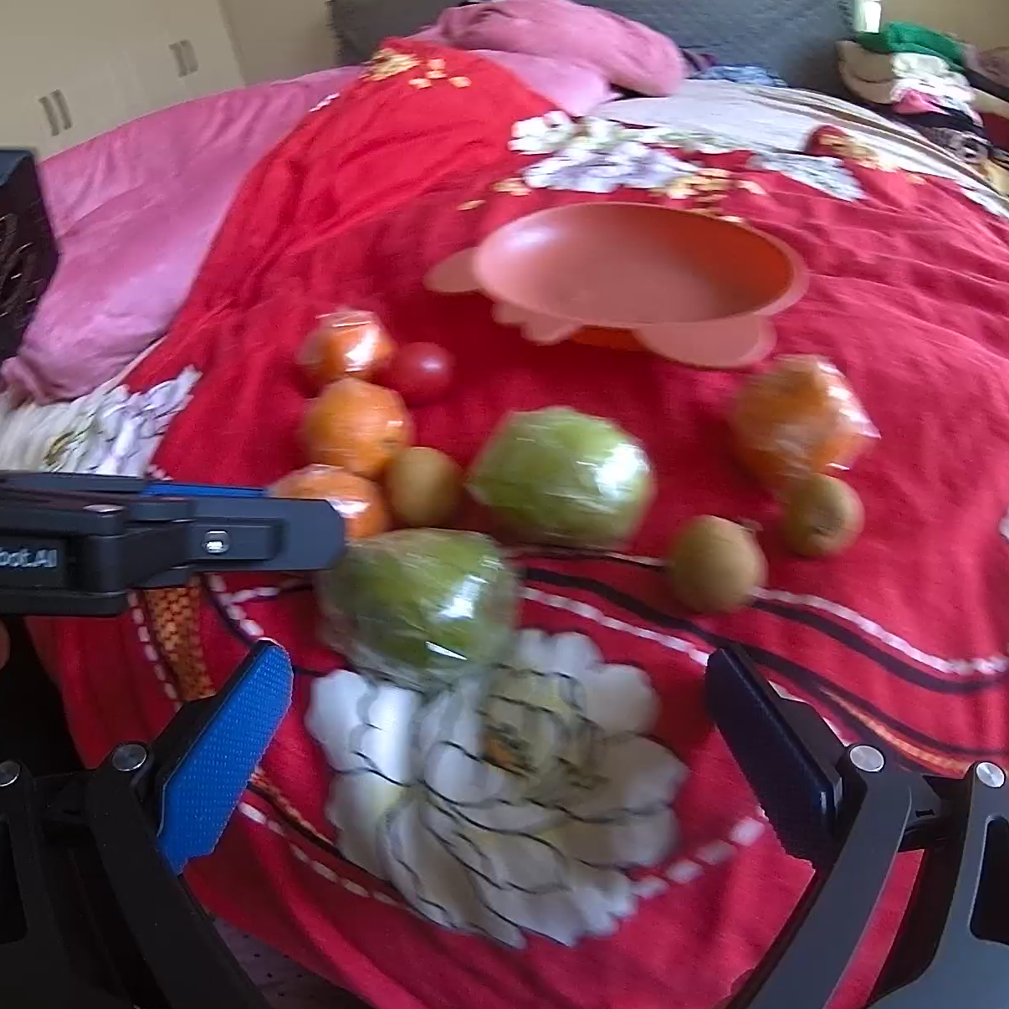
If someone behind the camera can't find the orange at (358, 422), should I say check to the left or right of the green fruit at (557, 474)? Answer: left
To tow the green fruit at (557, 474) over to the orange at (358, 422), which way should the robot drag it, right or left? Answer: left
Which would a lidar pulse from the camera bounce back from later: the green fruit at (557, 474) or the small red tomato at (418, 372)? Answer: the small red tomato
